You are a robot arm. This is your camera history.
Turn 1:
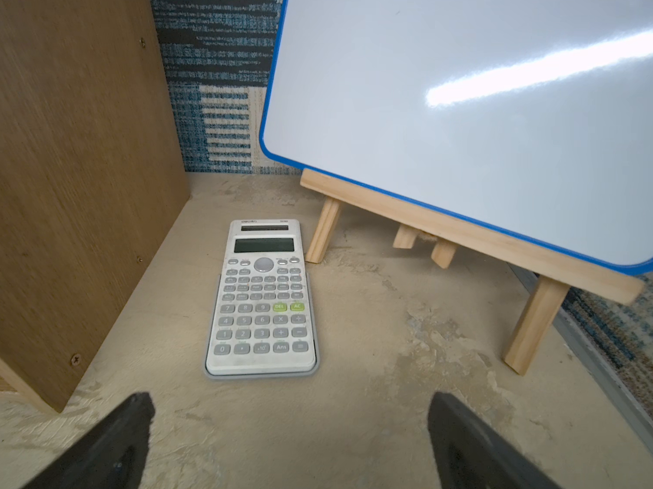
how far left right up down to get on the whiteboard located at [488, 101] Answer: Right: 0.128 metres; up: 0.082 metres
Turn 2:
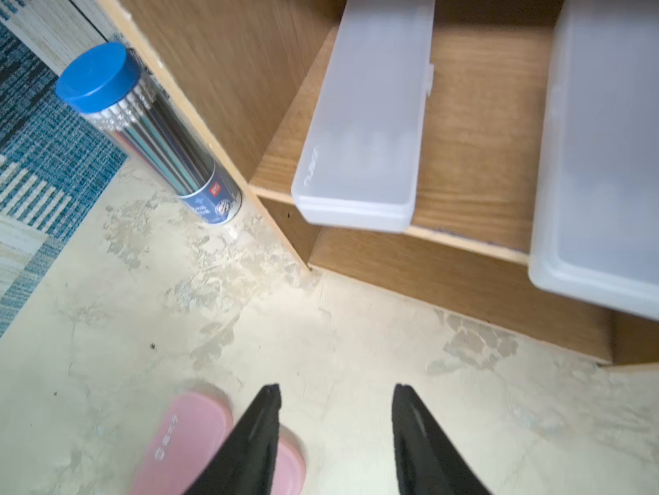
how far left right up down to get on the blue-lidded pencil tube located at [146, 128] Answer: Left: 0.186 metres; up: 0.063 metres
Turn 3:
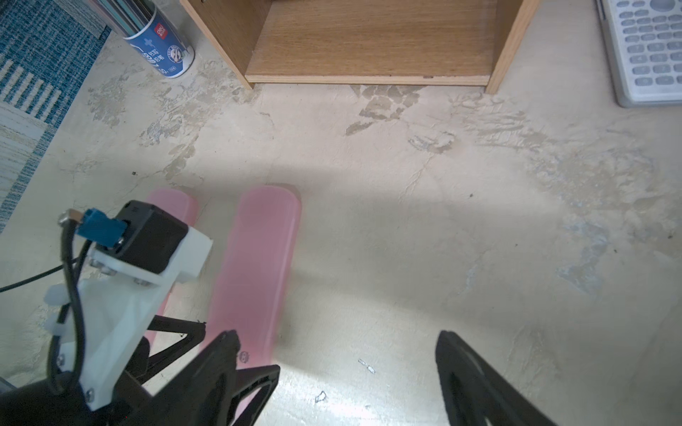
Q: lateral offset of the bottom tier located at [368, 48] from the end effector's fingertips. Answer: Right: 0.036 metres
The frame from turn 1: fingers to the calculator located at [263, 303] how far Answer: 0.150 metres
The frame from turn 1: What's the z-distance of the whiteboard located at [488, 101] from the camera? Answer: 0.193 metres
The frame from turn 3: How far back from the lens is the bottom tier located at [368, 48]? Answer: 0.293 metres
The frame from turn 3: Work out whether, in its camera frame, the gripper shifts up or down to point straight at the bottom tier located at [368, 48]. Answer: Up
